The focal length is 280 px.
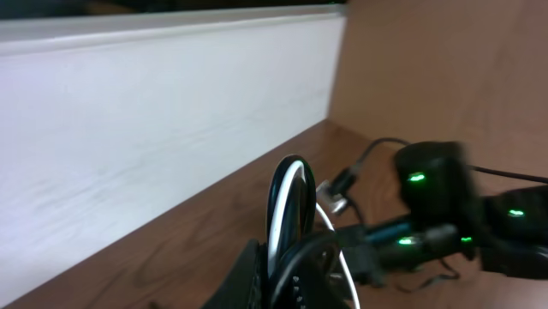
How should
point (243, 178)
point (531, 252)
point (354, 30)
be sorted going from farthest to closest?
point (354, 30), point (243, 178), point (531, 252)

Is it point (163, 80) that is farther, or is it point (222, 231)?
point (222, 231)

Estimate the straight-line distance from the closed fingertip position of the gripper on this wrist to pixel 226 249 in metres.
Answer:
0.478

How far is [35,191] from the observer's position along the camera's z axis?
382 millimetres

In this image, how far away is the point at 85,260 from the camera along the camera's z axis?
0.489 meters

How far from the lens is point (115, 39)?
1.267 ft

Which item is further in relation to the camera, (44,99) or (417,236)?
(44,99)

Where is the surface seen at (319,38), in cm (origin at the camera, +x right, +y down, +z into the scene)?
(12.5, -33.4, 79.5)

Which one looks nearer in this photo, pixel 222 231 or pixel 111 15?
pixel 111 15

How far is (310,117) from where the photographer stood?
0.956m

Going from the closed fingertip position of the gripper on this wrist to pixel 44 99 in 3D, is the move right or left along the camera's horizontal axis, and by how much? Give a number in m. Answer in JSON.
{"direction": "left", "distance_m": 0.292}

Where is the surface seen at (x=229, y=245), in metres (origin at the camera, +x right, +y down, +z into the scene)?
(-0.091, 0.179, 0.548)

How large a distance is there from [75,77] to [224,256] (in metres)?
0.375

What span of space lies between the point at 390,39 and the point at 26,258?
94.3 centimetres

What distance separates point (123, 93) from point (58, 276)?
0.327 metres

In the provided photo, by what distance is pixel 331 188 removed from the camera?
345 millimetres

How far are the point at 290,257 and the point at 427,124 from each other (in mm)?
873

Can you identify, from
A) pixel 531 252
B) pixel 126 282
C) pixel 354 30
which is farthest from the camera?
pixel 354 30

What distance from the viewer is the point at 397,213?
674mm

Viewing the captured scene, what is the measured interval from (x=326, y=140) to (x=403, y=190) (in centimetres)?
64.7

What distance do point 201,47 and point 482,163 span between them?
0.783m

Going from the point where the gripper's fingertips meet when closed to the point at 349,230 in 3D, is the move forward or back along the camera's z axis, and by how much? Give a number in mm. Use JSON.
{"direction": "forward", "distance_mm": 207}

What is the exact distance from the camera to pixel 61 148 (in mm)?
386

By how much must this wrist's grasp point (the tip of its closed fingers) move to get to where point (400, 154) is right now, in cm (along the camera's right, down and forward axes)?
(13.7, -3.4, 20.8)

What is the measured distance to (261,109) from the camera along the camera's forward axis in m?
0.718

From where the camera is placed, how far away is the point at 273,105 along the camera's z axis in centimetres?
75.3

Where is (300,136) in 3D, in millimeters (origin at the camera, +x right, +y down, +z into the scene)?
(83, -63, 933)
